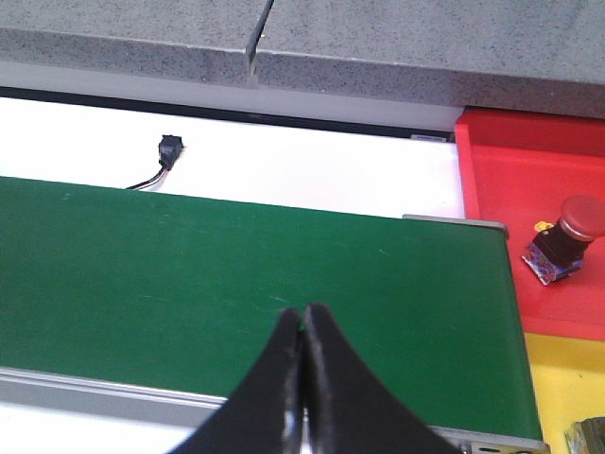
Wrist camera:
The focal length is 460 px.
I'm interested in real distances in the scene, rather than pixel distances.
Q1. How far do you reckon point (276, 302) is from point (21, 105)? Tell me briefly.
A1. Around 17.0 inches.

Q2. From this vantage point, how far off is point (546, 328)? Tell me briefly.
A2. About 13.4 inches from the camera.

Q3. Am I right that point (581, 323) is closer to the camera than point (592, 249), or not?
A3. Yes

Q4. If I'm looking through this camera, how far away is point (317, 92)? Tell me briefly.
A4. Close to 18.8 inches.

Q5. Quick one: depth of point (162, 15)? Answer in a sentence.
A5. I'd estimate 19.4 inches.

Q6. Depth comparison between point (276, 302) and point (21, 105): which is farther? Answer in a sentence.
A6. Point (21, 105) is the more distant one.

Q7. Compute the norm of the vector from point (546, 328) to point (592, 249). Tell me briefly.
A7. Estimated: 5.2 inches.

